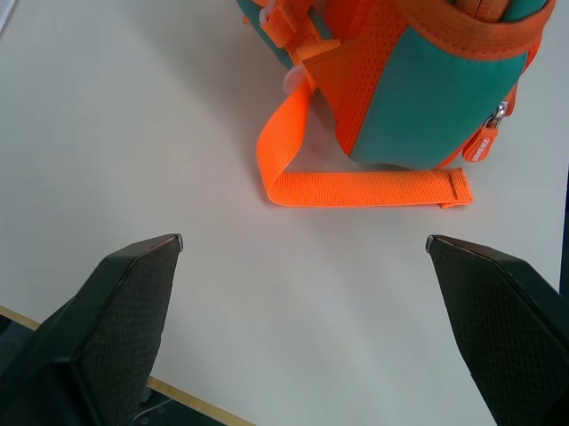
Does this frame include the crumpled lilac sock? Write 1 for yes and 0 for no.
0
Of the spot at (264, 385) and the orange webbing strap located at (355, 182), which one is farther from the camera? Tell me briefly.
Probably the orange webbing strap located at (355, 182).
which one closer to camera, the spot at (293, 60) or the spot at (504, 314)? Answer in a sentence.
I'd say the spot at (504, 314).
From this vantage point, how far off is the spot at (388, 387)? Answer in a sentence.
The spot at (388, 387) sits about 6.4 inches away.
